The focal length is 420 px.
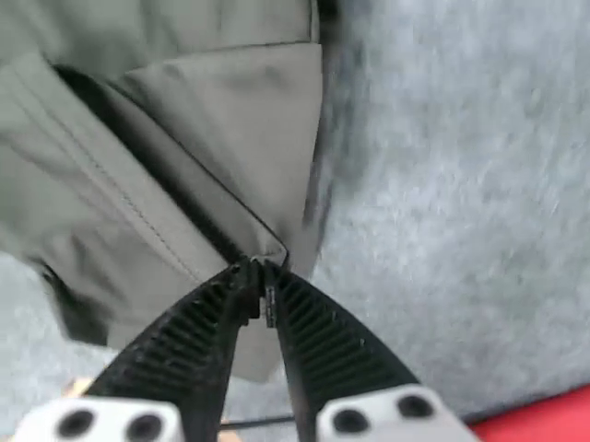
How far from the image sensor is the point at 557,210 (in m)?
0.176

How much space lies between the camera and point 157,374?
3.37 inches

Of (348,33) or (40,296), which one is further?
(40,296)

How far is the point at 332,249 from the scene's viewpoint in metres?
0.187

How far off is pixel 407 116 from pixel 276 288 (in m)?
0.088

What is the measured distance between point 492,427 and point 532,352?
0.047 meters

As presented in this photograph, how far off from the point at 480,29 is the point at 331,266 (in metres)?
0.111

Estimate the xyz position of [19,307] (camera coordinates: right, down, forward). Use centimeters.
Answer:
(-13.3, 4.5, 20.7)

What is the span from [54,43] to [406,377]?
16.5cm

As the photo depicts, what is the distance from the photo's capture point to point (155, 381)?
84 mm

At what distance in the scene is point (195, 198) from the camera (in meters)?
0.168

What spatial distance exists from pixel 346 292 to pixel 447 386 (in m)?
0.078

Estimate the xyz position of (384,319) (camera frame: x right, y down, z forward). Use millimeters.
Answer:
(46, 50, 201)

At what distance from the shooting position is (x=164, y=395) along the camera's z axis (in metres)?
0.081

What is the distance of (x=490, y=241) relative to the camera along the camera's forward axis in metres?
0.183

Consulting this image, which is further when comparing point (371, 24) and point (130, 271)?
point (130, 271)

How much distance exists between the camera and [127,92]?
0.157 metres

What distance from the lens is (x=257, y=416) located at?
23.1 centimetres

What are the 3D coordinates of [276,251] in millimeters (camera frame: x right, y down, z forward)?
(-6, 15, 175)

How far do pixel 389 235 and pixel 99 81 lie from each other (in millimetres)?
131
